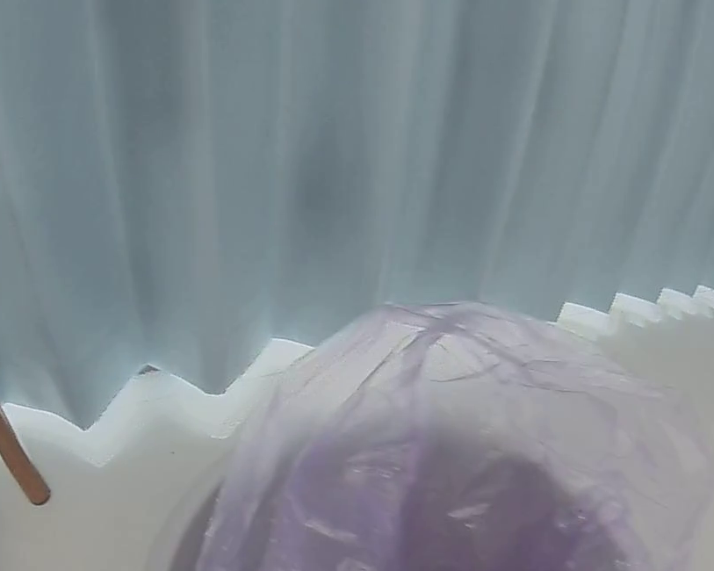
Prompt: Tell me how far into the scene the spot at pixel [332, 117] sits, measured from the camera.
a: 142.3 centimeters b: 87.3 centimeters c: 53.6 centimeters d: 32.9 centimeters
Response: c: 53.6 centimeters

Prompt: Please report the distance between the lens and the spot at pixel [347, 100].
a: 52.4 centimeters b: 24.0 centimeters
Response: a: 52.4 centimeters

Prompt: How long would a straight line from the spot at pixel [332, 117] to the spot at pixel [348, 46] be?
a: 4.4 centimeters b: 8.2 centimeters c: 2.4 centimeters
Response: b: 8.2 centimeters

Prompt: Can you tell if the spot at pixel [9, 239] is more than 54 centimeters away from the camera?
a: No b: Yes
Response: a: No

